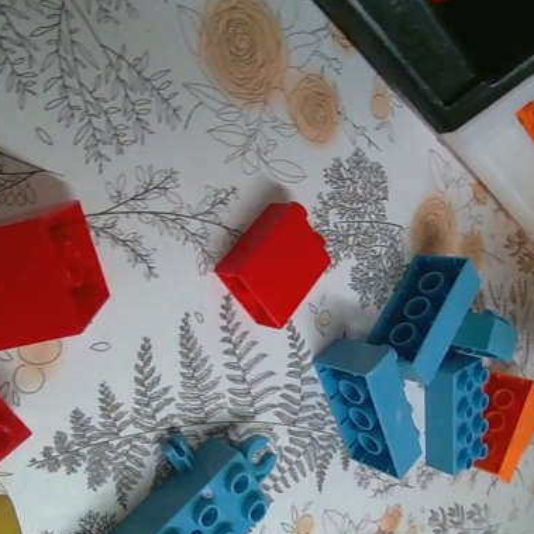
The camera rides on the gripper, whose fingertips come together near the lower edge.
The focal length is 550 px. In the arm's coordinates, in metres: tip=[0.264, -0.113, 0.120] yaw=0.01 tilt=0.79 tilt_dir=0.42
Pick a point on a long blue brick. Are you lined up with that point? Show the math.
Long blue brick: at (420, 321)
Spot straight below the gripper: (54, 387)
Gap right in the image ≈ 0.168 m
Gap up in the image ≈ 0.001 m
Image right, in the arm's axes = (cos(yaw), sin(yaw)) = (cos(0.01), sin(0.01)) = (1.000, 0.010)
Image up, in the arm's axes = (-sin(yaw), cos(yaw)) = (-0.010, 1.000)
Move = gap right × image right + gap up × image up = 0.168 × (1.000, 0.010) + 0.001 × (-0.010, 1.000) = (0.168, 0.003) m
New position = tip + move = (0.264, -0.113) + (0.168, 0.003) = (0.432, -0.110) m
Distance to move = √(0.168² + 0.003²) = 0.168 m
Lined up (within 0.02 m)? 0.168 ≥ 0.02, so no
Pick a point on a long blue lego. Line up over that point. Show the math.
Long blue lego: at (357, 371)
Spot straight below the gripper: (54, 387)
Gap right in the image ≈ 0.114 m
Gap up in the image ≈ -0.012 m, ignoring height (the point only appears above the landing spot because of the viewpoint)
Image right, in the arm's axes = (cos(yaw), sin(yaw)) = (cos(0.01), sin(0.01)) = (1.000, 0.010)
Image up, in the arm's axes = (-sin(yaw), cos(yaw)) = (-0.010, 1.000)
Move = gap right × image right + gap up × image up = 0.114 × (1.000, 0.010) + (-0.012) × (-0.010, 1.000) = (0.114, -0.011) m
New position = tip + move = (0.264, -0.113) + (0.114, -0.011) = (0.378, -0.124) m
Distance to move = √(0.114² + (-0.011)²) = 0.115 m
Lined up to begin with (within 0.02 m)? 0.115 ≥ 0.02, so no
